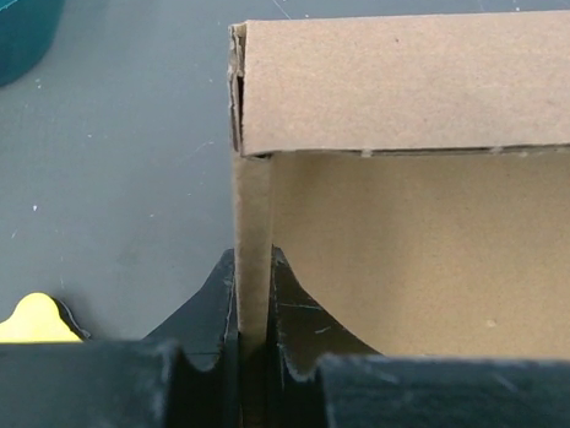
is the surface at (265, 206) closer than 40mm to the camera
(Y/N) N
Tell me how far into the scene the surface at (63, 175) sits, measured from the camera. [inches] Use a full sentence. The surface at (63, 175) is at a depth of 10.5in.
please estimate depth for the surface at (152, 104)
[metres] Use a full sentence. From the viewpoint of this photo, the surface at (152, 104) is 0.283m away.
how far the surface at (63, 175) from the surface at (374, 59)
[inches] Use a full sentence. The vector from the surface at (63, 175) to the surface at (374, 59) has a length of 8.7in.
